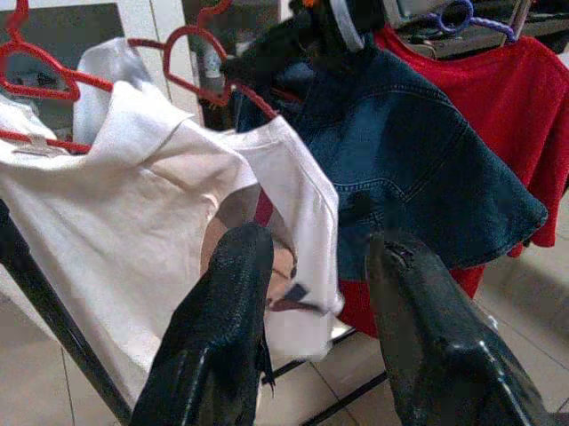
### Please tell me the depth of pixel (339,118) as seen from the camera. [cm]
38.3 cm.

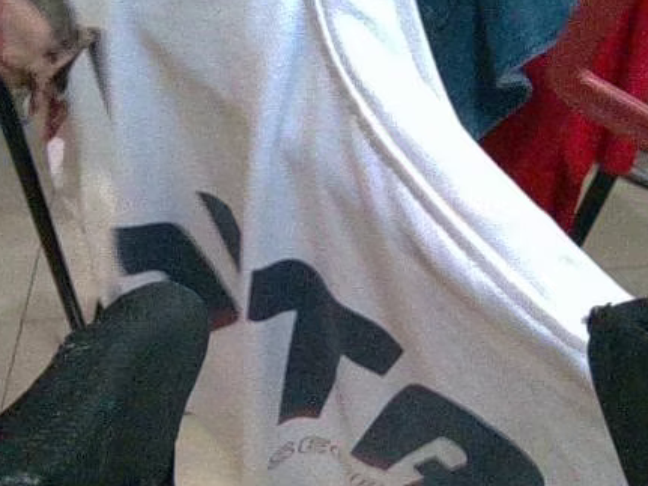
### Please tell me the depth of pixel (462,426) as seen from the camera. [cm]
25.1 cm.

